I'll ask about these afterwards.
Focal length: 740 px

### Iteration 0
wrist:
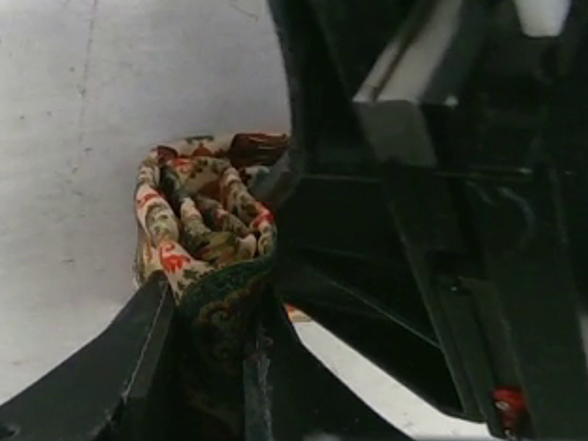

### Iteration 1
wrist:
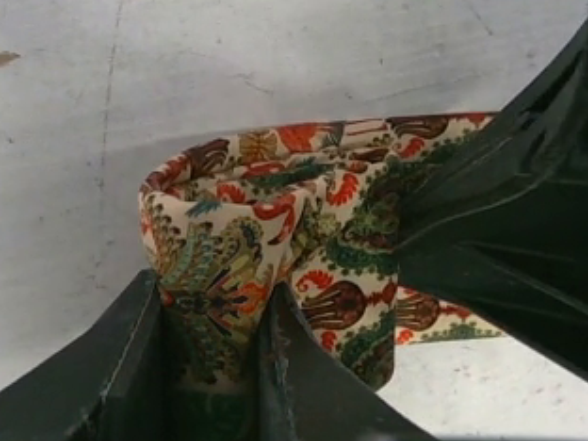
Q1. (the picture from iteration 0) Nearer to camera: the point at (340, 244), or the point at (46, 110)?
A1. the point at (340, 244)

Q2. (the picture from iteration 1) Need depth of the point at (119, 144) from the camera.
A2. 0.176 m


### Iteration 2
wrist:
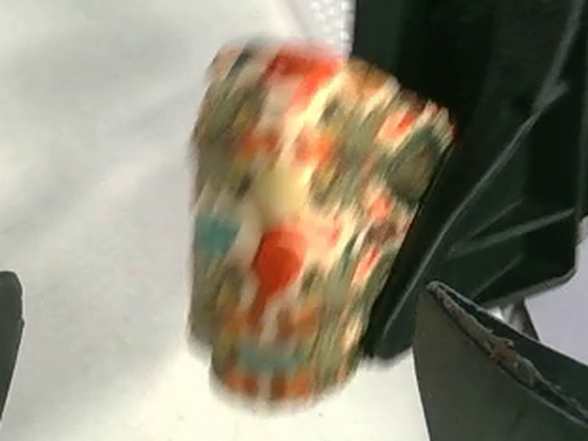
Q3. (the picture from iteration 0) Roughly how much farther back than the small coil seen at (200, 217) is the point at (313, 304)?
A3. 0.026 m

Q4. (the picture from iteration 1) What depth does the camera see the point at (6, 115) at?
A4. 0.165 m

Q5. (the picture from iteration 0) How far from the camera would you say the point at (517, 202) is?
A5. 0.086 m

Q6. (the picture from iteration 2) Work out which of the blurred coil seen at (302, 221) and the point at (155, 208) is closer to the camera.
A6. the blurred coil seen at (302, 221)

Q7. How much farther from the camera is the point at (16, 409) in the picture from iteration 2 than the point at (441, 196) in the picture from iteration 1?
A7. 0.143 m

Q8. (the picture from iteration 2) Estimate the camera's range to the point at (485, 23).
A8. 0.221 m

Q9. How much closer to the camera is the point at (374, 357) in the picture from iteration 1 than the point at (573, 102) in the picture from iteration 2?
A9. 0.049 m

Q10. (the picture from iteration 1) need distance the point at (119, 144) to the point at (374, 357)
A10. 0.078 m

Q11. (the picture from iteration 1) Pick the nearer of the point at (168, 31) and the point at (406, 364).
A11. the point at (168, 31)

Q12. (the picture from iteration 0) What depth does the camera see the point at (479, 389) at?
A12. 0.127 m

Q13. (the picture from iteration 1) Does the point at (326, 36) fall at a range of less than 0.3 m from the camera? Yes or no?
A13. yes

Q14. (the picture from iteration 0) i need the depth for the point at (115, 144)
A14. 0.188 m

